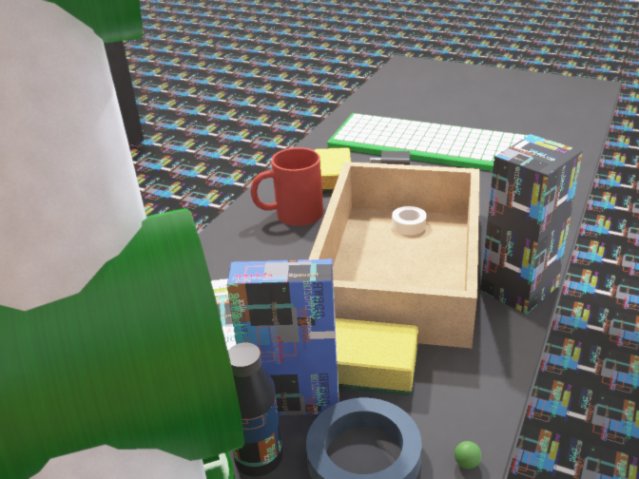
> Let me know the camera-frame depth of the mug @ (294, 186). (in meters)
I'd say 0.991 m.
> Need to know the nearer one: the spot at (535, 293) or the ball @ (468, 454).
Going with the ball @ (468, 454).
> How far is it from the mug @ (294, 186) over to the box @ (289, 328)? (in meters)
Somewhere around 0.372 m.
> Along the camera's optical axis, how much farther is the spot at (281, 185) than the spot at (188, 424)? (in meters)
Estimated 0.745 m.
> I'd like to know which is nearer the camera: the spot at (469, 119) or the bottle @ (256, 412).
It looks like the bottle @ (256, 412) is nearer.
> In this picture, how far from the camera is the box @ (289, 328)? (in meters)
Around 0.656 m.
